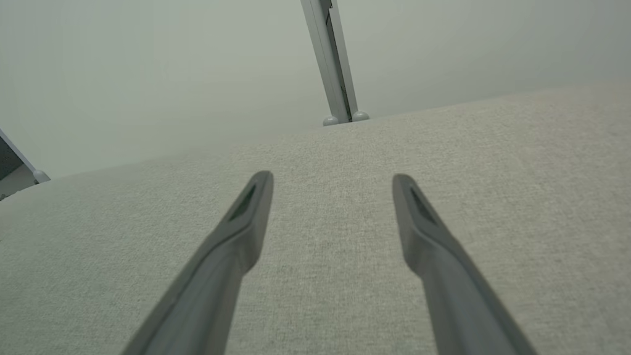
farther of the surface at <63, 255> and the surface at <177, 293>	the surface at <63, 255>
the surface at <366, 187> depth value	0.268 metres
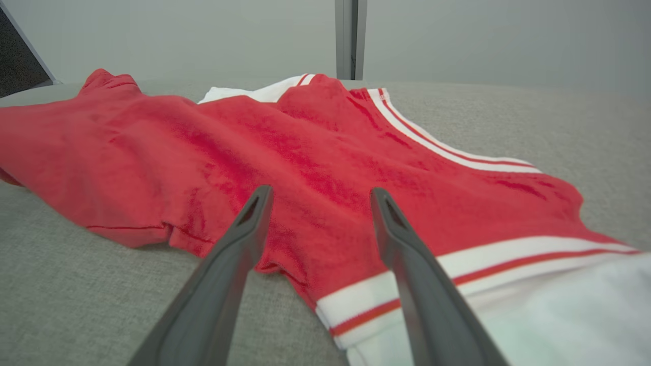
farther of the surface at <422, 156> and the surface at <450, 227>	the surface at <422, 156>
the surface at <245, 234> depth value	0.081 metres
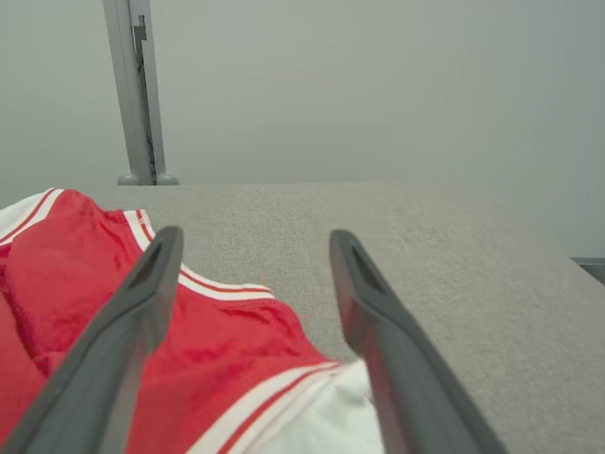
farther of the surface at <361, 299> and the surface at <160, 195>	the surface at <160, 195>
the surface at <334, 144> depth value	0.693 metres
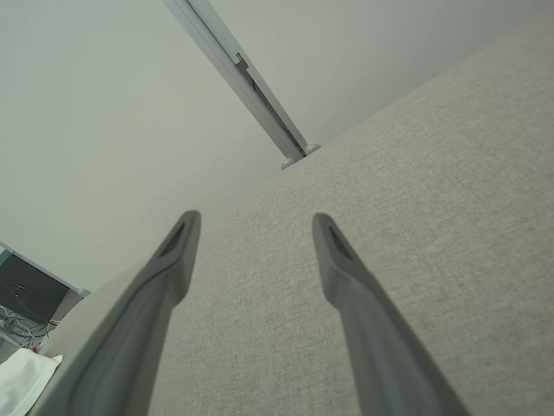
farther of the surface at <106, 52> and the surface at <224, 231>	the surface at <106, 52>
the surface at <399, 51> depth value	0.565 metres
